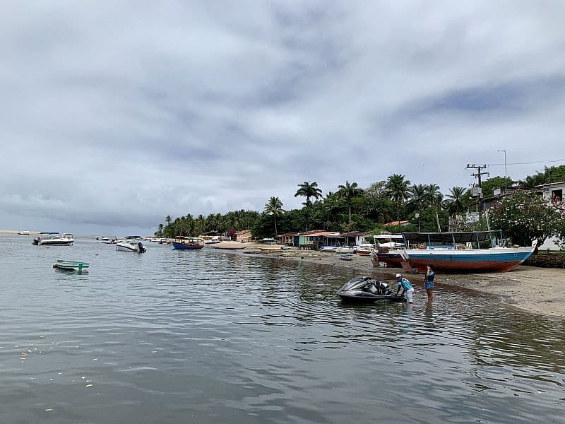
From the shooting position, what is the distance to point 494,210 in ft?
149

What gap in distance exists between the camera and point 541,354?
1281 centimetres

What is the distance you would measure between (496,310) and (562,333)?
5.54 metres

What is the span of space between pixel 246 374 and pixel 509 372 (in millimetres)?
7129

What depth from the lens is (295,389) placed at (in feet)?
32.0

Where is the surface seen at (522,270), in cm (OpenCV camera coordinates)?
(2253, 546, 3828)

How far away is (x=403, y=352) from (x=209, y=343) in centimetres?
638

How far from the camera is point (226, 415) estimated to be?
822 cm

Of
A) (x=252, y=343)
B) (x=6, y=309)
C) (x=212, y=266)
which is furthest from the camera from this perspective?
(x=212, y=266)

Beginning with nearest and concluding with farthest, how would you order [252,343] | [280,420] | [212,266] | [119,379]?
1. [280,420]
2. [119,379]
3. [252,343]
4. [212,266]

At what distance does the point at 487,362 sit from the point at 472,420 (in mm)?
4422

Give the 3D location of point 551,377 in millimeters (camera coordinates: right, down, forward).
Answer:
(7060, 4332, 10734)

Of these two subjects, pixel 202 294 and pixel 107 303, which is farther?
pixel 202 294

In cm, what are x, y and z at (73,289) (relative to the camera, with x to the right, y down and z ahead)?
(-1372, 507, 2678)

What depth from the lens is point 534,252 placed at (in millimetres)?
39812

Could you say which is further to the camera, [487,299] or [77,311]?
[487,299]

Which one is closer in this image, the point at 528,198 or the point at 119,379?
the point at 119,379

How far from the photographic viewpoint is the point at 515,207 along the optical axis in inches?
1641

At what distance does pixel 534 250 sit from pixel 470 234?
6176 millimetres

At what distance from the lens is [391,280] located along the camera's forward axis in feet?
119

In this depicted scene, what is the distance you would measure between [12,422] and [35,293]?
19.1 meters

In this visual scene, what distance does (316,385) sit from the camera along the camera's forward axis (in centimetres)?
1007

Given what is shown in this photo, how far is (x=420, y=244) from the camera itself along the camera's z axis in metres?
43.8
